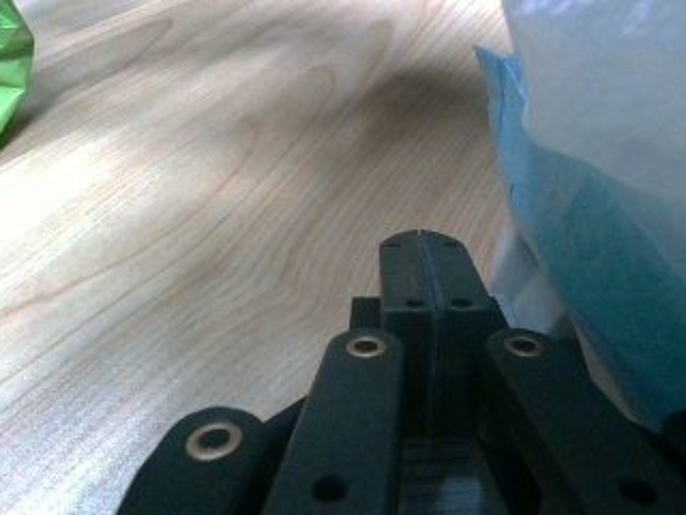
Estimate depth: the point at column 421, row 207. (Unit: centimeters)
14.9 centimeters from the camera.
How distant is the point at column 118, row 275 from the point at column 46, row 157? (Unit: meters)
Looks like 0.050 meters.
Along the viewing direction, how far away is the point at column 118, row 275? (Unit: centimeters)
The point at column 118, row 275 sits about 12.4 centimeters away.
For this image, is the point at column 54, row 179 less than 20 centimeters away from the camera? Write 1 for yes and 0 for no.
1
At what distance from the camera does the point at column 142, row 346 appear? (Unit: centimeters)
I'd say 11.4 centimeters.
